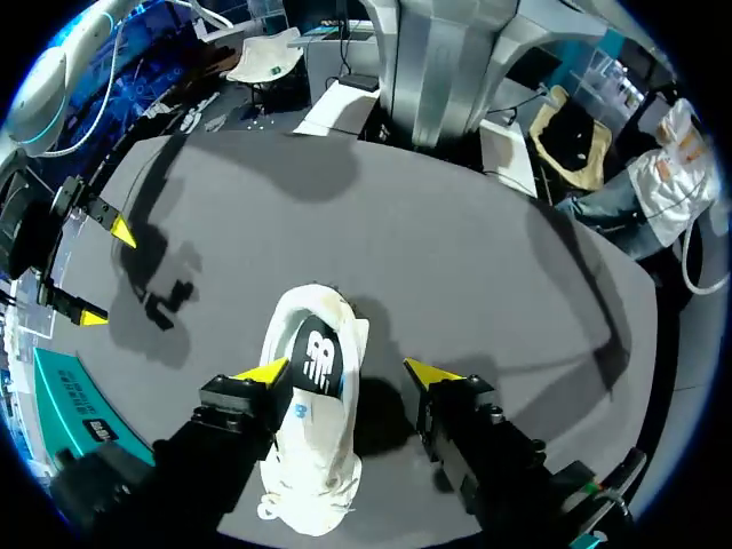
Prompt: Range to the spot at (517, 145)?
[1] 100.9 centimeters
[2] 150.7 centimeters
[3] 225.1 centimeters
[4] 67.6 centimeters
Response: [4] 67.6 centimeters

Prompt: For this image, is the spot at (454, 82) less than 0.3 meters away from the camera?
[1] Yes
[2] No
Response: [2] No

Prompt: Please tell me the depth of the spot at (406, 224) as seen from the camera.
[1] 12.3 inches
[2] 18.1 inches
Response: [1] 12.3 inches

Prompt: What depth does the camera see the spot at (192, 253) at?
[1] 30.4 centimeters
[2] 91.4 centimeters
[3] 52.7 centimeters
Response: [1] 30.4 centimeters

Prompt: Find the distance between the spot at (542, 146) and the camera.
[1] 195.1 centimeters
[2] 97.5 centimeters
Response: [2] 97.5 centimeters

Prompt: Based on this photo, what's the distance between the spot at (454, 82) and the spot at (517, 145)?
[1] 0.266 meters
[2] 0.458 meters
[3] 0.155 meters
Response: [2] 0.458 meters

